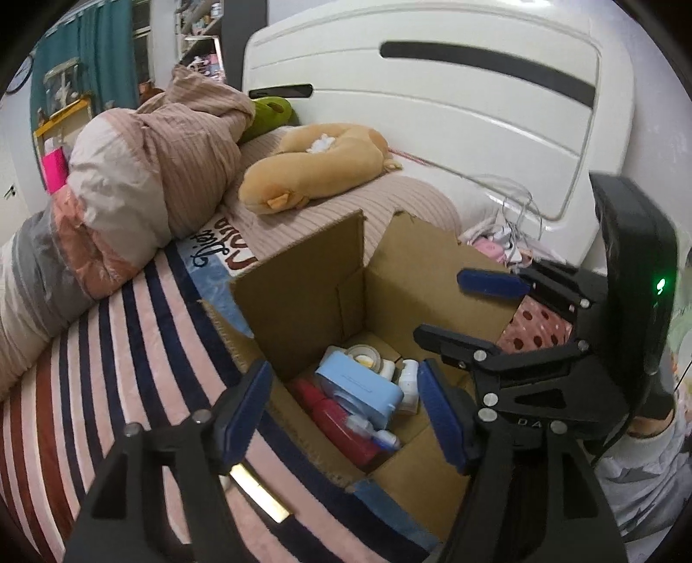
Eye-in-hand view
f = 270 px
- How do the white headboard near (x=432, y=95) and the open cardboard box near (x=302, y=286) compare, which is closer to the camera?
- the open cardboard box
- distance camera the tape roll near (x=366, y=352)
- 29.7 centimetres
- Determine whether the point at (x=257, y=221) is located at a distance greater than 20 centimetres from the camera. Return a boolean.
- true
